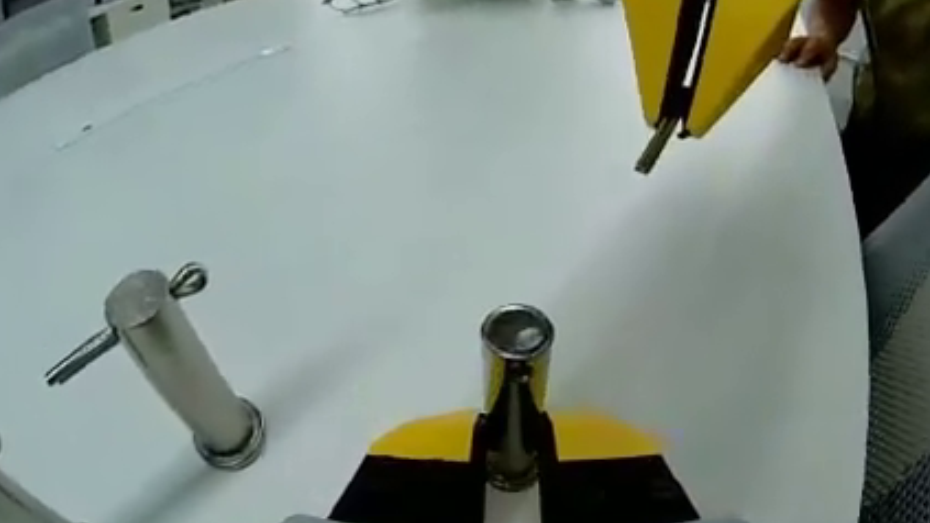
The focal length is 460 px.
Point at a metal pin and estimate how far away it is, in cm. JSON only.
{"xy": [519, 332], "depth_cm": 9.0}
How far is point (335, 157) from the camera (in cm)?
26.2
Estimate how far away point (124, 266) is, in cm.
17.1
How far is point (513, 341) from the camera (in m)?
0.089
